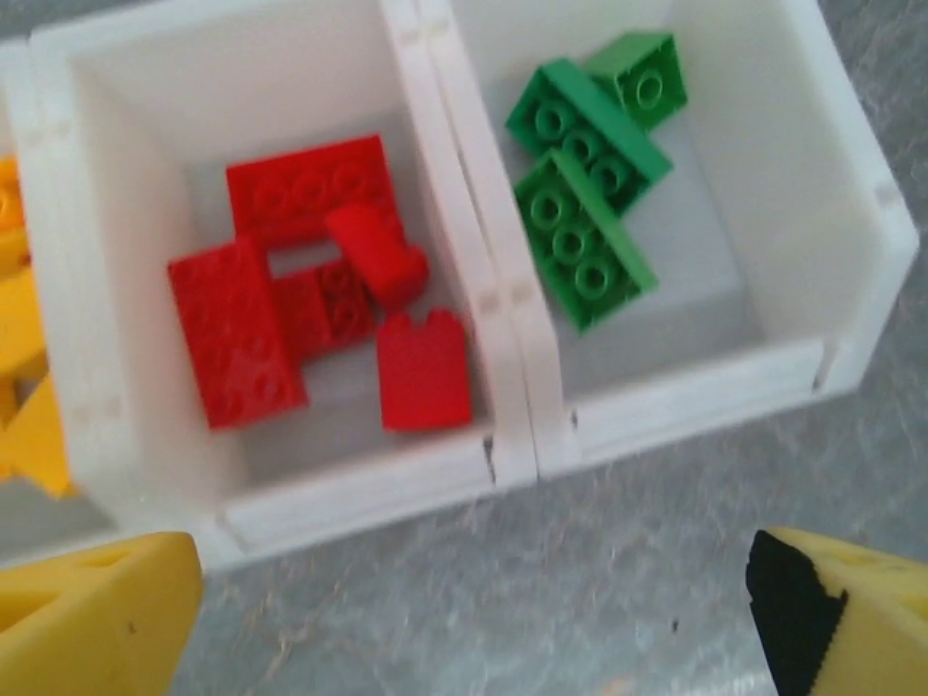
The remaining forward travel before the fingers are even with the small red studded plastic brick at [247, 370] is 4 in.
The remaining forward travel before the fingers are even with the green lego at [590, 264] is 5 in.
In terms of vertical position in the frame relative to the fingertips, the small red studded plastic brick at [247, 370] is further up.
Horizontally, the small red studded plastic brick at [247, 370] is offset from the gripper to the left.
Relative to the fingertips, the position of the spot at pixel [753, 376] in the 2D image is higher.
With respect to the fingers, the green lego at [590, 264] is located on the right.
